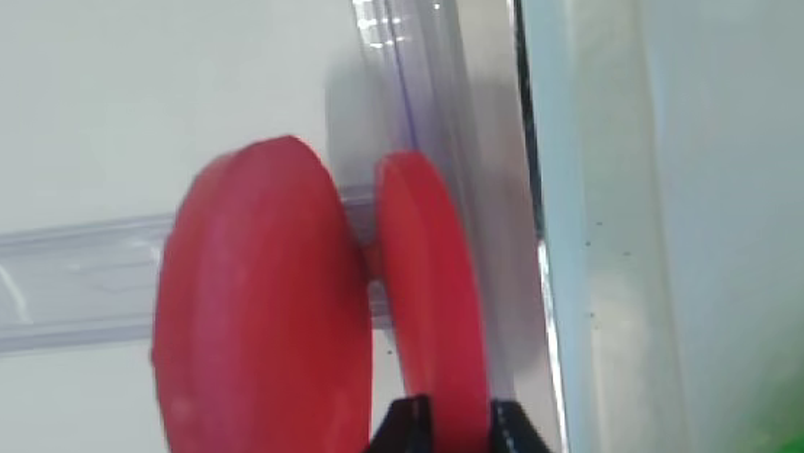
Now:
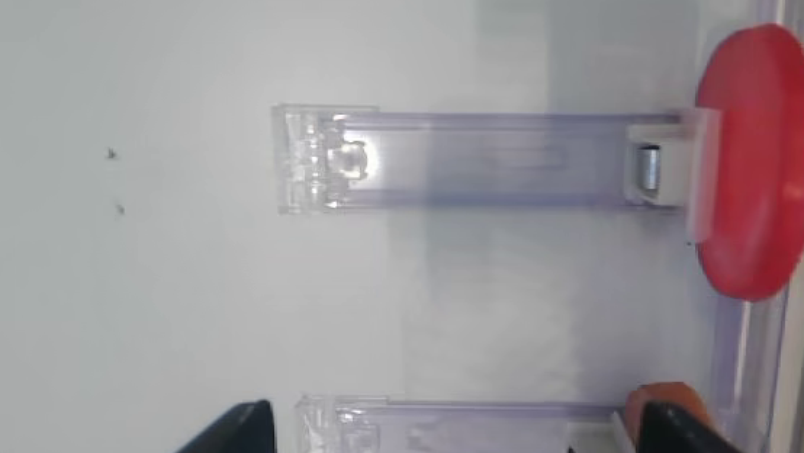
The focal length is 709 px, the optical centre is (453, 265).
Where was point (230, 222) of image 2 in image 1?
out of view
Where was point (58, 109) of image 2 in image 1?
out of view
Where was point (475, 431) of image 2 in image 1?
out of view
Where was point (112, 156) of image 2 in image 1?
out of view
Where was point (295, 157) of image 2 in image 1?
out of view
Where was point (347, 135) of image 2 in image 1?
out of view
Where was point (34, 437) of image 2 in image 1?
out of view
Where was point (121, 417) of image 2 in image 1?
out of view
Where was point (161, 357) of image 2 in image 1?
out of view
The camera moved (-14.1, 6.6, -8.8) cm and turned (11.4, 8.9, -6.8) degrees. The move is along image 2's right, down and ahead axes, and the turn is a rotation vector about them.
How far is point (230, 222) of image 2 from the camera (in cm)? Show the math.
In image 1: out of view, so can't triangulate
Depth by eye ≈ 26.8 cm
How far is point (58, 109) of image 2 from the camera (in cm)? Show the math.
In image 1: out of view, so can't triangulate
Depth by eye ≈ 25.7 cm
